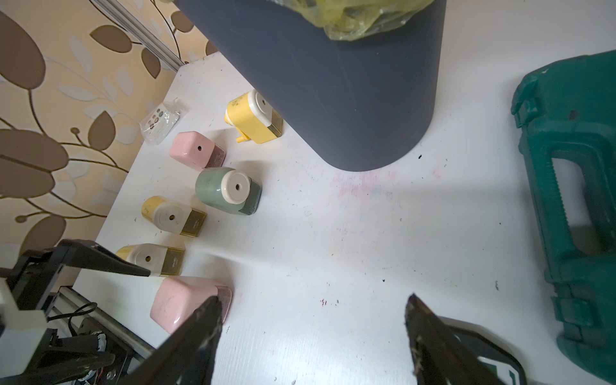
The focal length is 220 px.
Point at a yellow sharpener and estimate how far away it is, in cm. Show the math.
Pixel: (251, 114)
Opposite edges: (240, 96), (265, 141)
Size in the image = √((265 - 240)² + (141 - 96)²) = 51 px
Real size ≈ 8.7 cm
Depth = focal length · real size / size in the image = 220 · 8.7 / 51 = 37.5 cm
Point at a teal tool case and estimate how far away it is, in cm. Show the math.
Pixel: (563, 106)
Opposite edges: (563, 60), (563, 353)
Size in the image = 353 - 60 = 293 px
Real size ≈ 23.1 cm
Depth = focal length · real size / size in the image = 220 · 23.1 / 293 = 17.3 cm
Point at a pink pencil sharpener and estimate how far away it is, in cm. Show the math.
Pixel: (193, 150)
Opposite edges: (190, 167), (205, 137)
Size in the image = √((205 - 190)² + (167 - 137)²) = 34 px
Real size ≈ 6.1 cm
Depth = focal length · real size / size in the image = 220 · 6.1 / 34 = 39.5 cm
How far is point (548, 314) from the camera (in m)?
0.18
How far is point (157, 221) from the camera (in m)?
0.35
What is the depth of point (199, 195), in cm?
33.1
